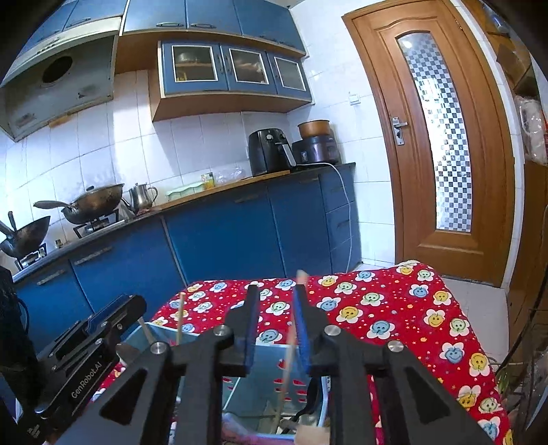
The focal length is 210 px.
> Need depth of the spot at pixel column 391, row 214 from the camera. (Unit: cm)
127.1 cm
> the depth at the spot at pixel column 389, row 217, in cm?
129.4 cm
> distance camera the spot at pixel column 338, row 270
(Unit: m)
1.370 m
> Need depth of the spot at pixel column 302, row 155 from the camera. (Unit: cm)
132.4 cm
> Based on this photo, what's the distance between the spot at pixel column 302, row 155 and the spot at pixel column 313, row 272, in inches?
30.1 in
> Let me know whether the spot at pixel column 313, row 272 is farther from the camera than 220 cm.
no
